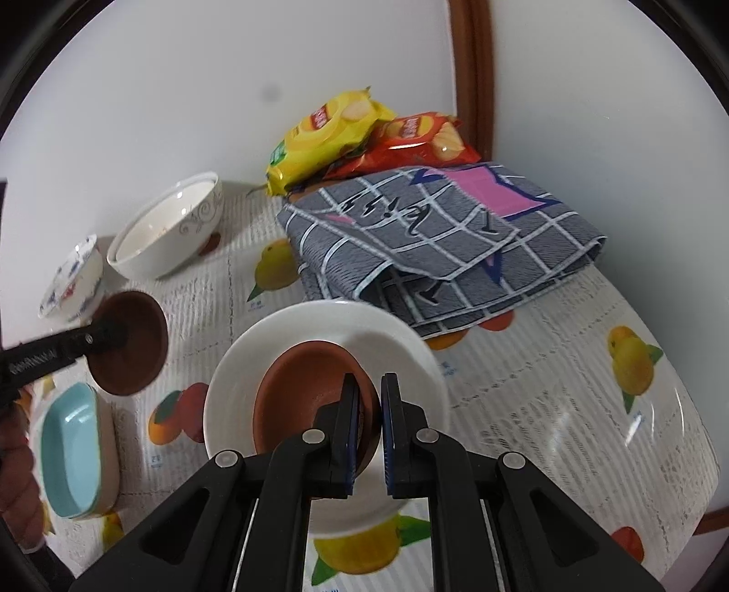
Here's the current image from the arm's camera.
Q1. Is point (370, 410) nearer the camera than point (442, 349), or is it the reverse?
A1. point (370, 410)

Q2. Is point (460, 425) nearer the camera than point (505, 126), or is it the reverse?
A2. point (460, 425)

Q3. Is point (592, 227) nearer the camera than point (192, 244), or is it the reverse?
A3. point (592, 227)

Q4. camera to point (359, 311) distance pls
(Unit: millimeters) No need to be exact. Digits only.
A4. 151

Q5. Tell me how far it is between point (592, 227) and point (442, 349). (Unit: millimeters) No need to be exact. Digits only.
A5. 179

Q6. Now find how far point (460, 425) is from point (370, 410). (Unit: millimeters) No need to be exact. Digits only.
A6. 89

